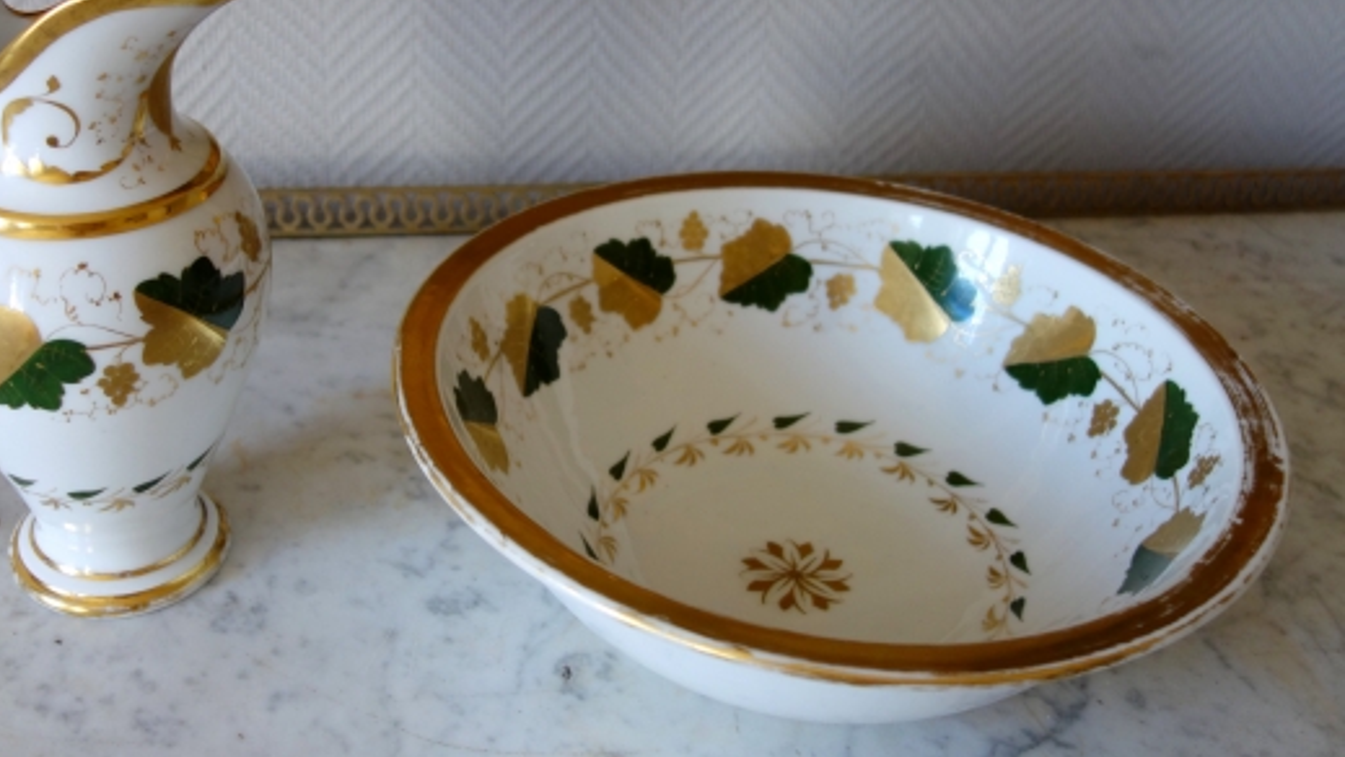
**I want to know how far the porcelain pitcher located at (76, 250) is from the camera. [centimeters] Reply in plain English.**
The distance from the camera to the porcelain pitcher located at (76, 250) is 68.9 centimeters.

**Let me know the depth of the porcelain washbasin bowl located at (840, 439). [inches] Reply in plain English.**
The z-distance from the camera to the porcelain washbasin bowl located at (840, 439) is 35.3 inches.

